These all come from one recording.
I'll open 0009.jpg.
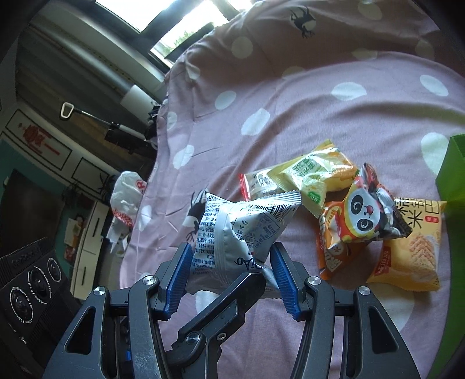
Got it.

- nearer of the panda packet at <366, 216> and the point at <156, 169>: The panda packet at <366, 216>
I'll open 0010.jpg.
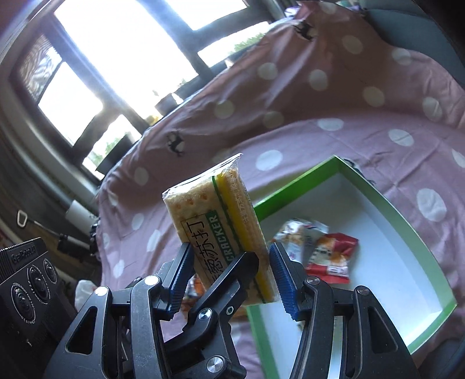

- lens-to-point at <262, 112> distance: 48.7cm
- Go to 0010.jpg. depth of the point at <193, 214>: 11.1cm
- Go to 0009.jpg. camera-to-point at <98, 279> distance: 143.9cm
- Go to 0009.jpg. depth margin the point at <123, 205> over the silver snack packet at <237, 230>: 60.2cm
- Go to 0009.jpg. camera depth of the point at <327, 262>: 13.9cm
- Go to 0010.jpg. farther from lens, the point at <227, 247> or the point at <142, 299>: The point at <227, 247>
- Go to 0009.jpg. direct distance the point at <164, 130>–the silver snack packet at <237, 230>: 55.1cm
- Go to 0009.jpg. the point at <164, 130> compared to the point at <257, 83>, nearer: The point at <257, 83>
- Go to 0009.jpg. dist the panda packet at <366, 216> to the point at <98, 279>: 224.3cm
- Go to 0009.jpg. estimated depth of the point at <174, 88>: 50.9cm
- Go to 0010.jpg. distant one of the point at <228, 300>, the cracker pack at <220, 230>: The cracker pack at <220, 230>
